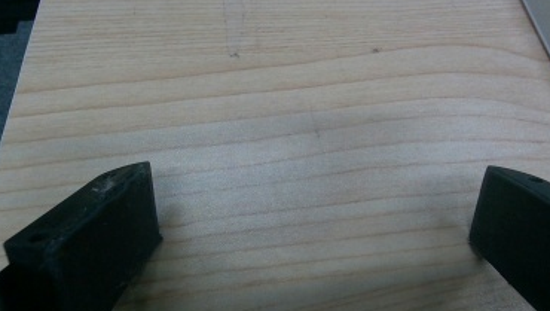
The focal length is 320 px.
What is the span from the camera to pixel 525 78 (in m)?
0.119

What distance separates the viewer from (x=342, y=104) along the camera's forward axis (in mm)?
115

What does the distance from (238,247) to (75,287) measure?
0.044 metres

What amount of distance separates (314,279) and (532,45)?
127mm

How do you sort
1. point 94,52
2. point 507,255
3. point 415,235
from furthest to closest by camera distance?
1. point 94,52
2. point 415,235
3. point 507,255

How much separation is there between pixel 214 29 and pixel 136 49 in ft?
0.105

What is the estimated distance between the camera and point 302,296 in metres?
0.087

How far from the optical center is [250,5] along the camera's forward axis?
139 mm

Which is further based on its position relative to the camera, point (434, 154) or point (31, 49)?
point (31, 49)

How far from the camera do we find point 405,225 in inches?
3.76

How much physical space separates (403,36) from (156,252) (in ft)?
0.395

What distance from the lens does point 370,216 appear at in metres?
0.097

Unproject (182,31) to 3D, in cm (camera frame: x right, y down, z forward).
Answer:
(-3.7, -5.0, 13.3)

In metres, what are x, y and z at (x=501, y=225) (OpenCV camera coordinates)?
(0.051, 0.016, 0.070)

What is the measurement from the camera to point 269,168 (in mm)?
105

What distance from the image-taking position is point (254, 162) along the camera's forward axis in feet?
0.348

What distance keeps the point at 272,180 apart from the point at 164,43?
7.3 centimetres

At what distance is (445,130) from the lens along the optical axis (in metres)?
0.110

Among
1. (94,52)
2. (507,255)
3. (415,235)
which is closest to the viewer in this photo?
(507,255)

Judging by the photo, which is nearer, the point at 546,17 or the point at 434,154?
the point at 434,154

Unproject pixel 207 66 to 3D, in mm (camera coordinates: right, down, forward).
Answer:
(-26, -34, 124)

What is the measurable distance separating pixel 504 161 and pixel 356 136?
1.95 inches

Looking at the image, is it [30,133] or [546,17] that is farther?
[546,17]
